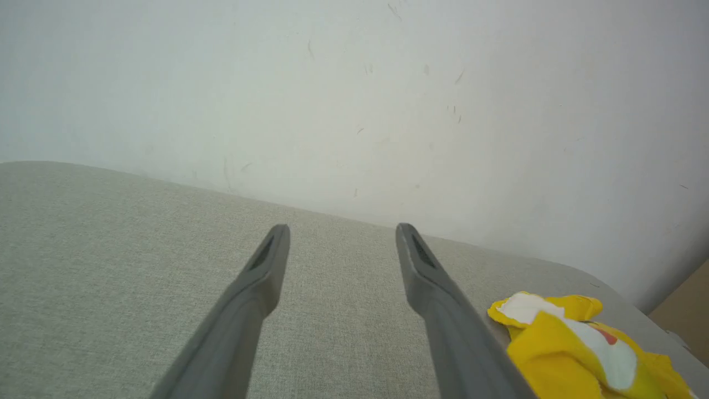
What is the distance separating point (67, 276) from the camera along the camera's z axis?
0.694 feet

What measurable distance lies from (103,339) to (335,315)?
6.75 inches

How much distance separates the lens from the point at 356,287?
29.3 cm

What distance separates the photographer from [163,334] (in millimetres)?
194

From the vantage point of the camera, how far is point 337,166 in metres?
0.55

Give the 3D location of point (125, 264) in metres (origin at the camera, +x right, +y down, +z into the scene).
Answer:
(-0.204, 0.049, 0.238)

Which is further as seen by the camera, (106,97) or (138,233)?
(106,97)

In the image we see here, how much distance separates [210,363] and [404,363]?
211 millimetres

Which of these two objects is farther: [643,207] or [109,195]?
[643,207]

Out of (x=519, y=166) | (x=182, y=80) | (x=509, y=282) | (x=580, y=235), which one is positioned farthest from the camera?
(x=580, y=235)

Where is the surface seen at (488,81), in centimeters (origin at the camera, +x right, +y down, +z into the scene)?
(25.1, -23.9, 49.7)

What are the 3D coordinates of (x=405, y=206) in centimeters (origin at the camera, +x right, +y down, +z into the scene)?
(11.6, -0.8, 61.1)

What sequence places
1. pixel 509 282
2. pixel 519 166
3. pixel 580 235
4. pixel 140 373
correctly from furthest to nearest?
1. pixel 580 235
2. pixel 519 166
3. pixel 509 282
4. pixel 140 373

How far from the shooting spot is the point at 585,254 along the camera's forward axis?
2.387ft

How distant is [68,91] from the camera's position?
451 millimetres

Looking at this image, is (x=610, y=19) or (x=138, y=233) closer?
(x=138, y=233)

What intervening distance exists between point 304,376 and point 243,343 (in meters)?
0.16

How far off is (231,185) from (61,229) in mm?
316

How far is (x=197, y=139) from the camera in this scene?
509 millimetres

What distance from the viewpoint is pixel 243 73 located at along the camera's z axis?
18.15 inches

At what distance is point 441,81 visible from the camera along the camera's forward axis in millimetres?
490

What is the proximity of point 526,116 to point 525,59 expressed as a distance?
0.348ft

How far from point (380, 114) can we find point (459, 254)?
287mm
